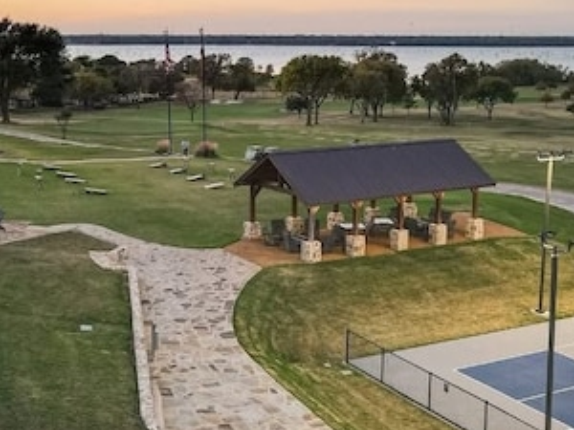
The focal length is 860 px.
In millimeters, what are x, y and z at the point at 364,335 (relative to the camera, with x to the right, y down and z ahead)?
(2637, 4113, 29593)

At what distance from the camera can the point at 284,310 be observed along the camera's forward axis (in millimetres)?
29264

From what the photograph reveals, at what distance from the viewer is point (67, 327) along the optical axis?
24.0 metres

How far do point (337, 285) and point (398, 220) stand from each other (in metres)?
5.64

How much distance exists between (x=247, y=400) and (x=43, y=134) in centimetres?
5426

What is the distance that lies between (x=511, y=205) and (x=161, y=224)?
1879cm

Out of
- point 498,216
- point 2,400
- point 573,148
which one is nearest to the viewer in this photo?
point 2,400

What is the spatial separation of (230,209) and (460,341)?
564 inches

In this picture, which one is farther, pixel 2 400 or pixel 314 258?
pixel 314 258

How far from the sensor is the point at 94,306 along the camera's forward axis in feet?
85.0

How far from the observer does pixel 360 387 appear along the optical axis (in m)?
25.0

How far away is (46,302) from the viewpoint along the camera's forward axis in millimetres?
25799

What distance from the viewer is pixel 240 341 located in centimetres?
2549

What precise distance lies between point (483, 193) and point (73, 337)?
28.7 meters

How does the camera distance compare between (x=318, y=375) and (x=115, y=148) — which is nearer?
(x=318, y=375)

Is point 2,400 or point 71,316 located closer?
point 2,400

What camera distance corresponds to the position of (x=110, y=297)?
26.9 meters

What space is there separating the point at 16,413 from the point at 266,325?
1061 centimetres

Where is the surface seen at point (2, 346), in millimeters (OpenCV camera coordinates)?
(-7271, 3378, 21897)

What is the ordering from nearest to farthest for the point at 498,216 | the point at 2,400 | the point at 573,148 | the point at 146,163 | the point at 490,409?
1. the point at 2,400
2. the point at 490,409
3. the point at 498,216
4. the point at 146,163
5. the point at 573,148

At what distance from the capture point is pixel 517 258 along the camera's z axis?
36937 millimetres

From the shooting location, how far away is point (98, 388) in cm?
2012

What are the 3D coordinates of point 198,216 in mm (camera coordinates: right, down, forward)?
(-4011, 86, 38740)
